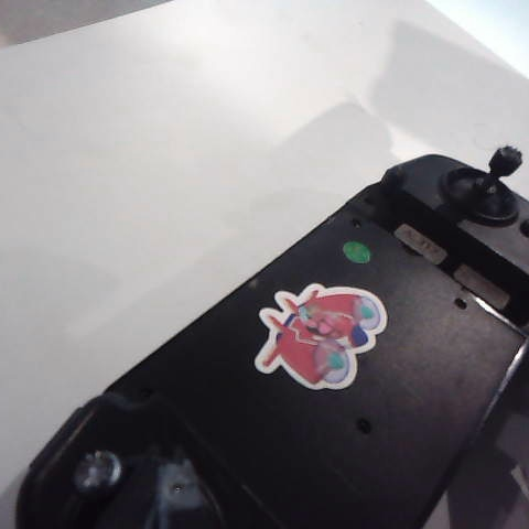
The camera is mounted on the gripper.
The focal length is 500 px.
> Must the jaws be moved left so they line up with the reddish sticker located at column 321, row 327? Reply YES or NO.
NO
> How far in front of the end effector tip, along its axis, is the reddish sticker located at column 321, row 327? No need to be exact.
About 6 centimeters along the axis.
